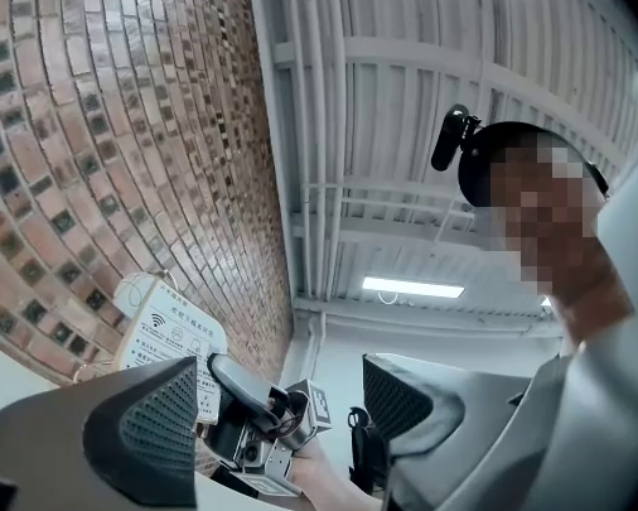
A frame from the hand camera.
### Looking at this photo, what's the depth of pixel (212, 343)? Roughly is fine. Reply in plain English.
It's 19 centimeters away.

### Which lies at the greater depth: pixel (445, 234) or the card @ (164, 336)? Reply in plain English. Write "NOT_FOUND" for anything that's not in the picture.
It would be pixel (445, 234).

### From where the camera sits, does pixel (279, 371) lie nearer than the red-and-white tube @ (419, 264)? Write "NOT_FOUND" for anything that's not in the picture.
NOT_FOUND

